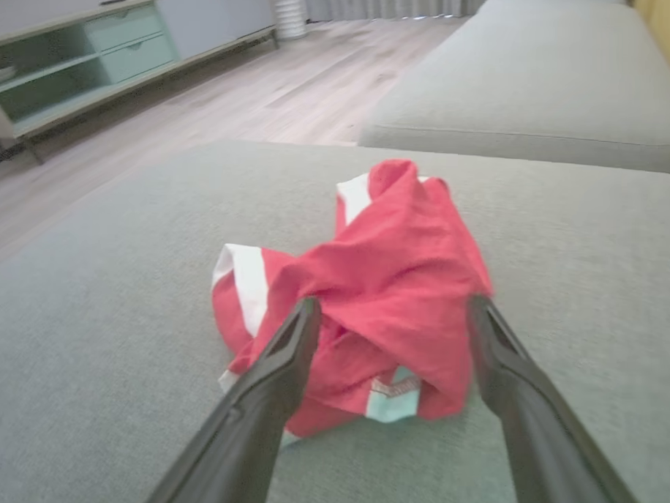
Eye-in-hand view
Distance of the garment near (373, 293) relative to the low cabinet near (103, 59), in cm? Approximately 240.3cm.
For this image, determine the depth of the low cabinet near (103, 59). Use cm. It's 202.3cm away.
ok so point (638, 347) and point (148, 307), which one is further away from the camera in this shot Point (148, 307) is further away.
